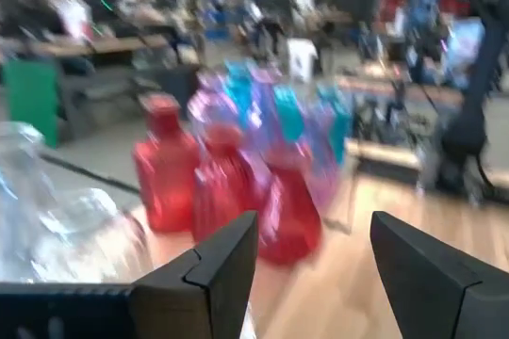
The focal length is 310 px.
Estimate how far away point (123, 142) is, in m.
2.920
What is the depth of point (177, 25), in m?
3.812
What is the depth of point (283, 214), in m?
0.252
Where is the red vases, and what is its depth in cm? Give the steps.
Pixel: (224, 199)
Opposite edges: (196, 182), (249, 184)
Size in the image = √((249 − 196)² + (184 − 182)²) = 53 px
Physical size ≈ 4.8 cm
Depth = focal length × physical size ÷ size in the image = 310 × 4.8 ÷ 53 = 28.1 cm
